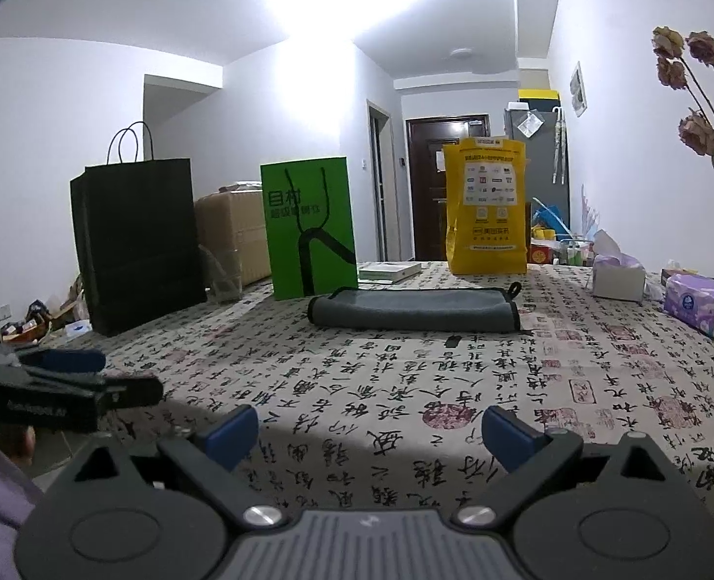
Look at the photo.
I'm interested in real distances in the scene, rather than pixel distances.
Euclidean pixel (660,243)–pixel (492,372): 1.171m
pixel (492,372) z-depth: 0.343m
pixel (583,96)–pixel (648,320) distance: 2.201m
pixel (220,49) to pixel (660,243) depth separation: 1.928m
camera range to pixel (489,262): 0.785m
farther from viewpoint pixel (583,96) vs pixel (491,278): Pixel (583,96)
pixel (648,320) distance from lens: 0.424m
